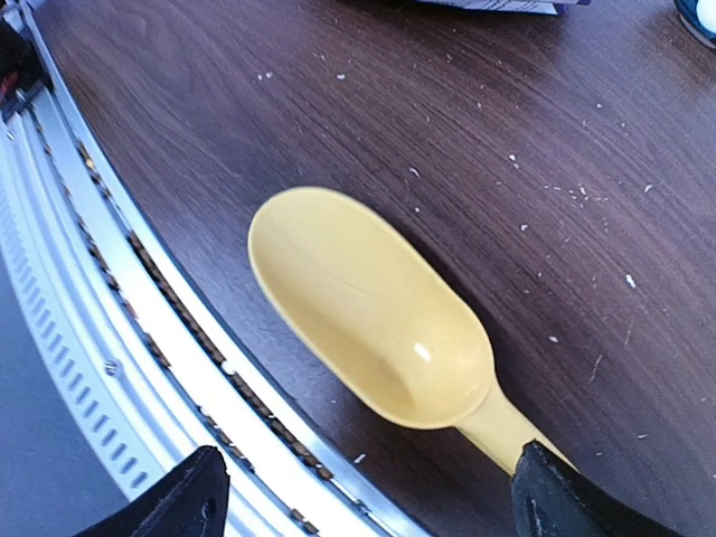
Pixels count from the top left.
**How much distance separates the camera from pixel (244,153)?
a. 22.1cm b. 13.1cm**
a. 22.1cm

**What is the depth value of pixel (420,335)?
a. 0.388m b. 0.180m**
b. 0.180m

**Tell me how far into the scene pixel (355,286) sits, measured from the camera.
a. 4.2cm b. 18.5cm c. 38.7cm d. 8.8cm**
b. 18.5cm

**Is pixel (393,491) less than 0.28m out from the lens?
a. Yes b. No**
a. Yes

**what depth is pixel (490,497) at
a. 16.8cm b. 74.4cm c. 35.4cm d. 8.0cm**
a. 16.8cm

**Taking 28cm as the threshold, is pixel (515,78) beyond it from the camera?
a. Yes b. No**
b. No

